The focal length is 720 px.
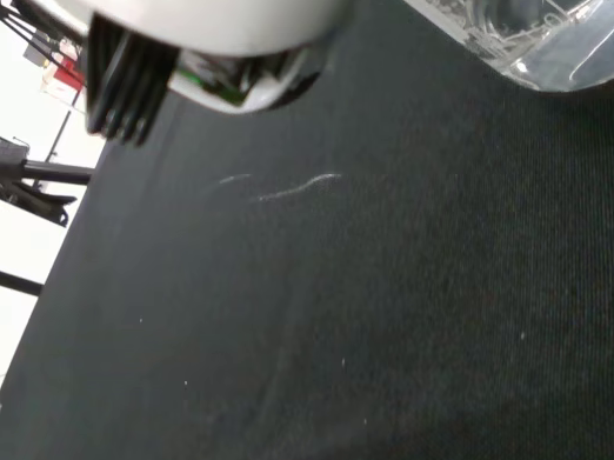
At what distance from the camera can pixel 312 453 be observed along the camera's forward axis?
17.3 centimetres

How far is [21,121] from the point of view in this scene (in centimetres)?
648.3

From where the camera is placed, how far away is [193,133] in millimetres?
430

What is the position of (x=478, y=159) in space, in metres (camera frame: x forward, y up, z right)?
(0.169, 0.017, 0.040)

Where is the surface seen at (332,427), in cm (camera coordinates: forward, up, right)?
(17.1, -4.7, 0.6)

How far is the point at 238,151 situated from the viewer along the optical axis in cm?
33.7

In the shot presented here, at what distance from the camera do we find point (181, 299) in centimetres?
31.0

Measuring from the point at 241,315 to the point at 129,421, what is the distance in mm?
85

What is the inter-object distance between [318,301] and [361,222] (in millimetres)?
26

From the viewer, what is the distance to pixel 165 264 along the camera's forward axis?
356mm

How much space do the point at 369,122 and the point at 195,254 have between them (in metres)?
0.124

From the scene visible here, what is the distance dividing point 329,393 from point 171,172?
0.915 feet

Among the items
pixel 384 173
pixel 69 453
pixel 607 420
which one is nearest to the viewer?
pixel 607 420

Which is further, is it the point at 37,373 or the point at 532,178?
the point at 37,373

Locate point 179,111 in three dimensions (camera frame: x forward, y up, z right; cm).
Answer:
(49.4, 8.2, -8.7)

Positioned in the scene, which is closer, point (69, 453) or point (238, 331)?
point (238, 331)

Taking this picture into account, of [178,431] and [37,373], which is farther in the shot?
[37,373]

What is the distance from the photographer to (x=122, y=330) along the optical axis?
0.368m

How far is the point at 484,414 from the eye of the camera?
132 millimetres

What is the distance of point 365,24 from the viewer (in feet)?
0.882

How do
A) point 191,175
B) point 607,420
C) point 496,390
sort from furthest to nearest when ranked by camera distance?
1. point 191,175
2. point 496,390
3. point 607,420

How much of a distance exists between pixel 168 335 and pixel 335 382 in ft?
0.461

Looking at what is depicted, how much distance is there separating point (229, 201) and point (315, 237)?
0.097 metres
